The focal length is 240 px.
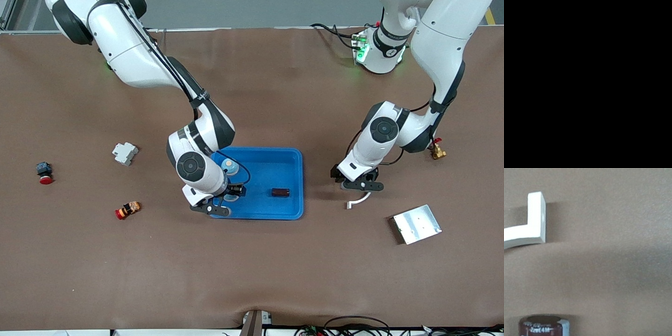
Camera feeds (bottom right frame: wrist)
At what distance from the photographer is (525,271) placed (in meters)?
0.15

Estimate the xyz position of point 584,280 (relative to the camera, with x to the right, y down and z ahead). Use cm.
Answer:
(-0.3, 1.9, 15.6)

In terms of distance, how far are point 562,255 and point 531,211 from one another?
3.8cm

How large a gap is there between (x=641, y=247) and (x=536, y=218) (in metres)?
0.07

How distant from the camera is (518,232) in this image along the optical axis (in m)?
0.13

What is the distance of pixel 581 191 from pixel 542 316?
82 mm

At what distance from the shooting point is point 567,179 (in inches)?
6.15

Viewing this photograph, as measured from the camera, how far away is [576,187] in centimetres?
15.7

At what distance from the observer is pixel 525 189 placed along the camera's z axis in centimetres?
15.3

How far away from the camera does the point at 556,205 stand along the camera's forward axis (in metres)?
0.15

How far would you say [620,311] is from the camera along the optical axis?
15.7 centimetres

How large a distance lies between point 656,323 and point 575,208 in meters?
0.09

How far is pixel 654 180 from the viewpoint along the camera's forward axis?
16.2cm

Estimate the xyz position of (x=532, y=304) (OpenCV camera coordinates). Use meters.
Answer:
(-0.036, 0.034, 0.152)

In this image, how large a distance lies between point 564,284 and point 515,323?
0.04 metres

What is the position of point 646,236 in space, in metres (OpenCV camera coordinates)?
(0.036, -0.010, 0.160)

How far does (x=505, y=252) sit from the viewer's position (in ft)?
0.49

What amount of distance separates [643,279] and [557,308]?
5.8 centimetres
